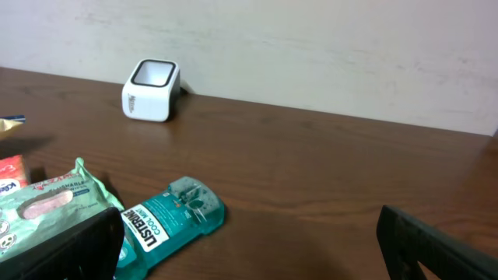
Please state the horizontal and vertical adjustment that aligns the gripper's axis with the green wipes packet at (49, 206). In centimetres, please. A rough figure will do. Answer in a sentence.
To line the gripper up with the green wipes packet at (49, 206) in its own frame, it should move 20 cm to the left and 9 cm down.
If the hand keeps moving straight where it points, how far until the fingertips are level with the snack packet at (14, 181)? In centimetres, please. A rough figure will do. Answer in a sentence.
Projected onto the approach axis, the distance from the fingertips to the snack packet at (14, 181) comes to 16 cm.
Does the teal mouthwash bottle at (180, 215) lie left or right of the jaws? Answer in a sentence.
Relative to the end effector, the teal mouthwash bottle at (180, 215) falls on the left.
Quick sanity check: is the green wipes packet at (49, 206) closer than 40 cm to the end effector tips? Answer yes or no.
Yes.
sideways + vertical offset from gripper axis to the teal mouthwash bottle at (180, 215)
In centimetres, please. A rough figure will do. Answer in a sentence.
Aligning the claw with the teal mouthwash bottle at (180, 215) in the gripper's frame takes 7 cm to the left and 11 cm down.
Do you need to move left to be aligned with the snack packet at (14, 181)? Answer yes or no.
Yes.
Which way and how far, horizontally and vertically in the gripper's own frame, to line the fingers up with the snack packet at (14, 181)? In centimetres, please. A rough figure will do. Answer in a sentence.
The alignment correction needed for the snack packet at (14, 181) in gripper coordinates is 26 cm to the left and 9 cm down.
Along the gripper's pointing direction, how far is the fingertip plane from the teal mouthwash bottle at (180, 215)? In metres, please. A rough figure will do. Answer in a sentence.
Along the gripper's pointing direction, the teal mouthwash bottle at (180, 215) lies ahead of the fingertips by 0.13 m.
